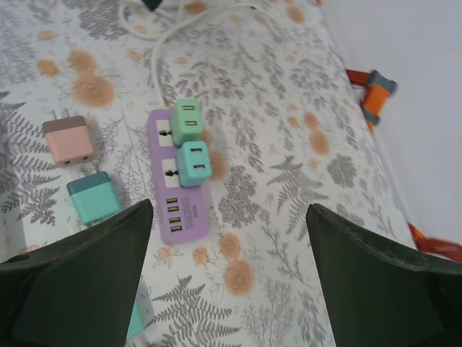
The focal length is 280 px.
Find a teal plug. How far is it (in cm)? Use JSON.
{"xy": [193, 162], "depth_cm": 29.2}
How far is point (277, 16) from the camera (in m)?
0.52
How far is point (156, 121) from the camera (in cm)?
33.6
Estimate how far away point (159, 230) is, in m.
0.33
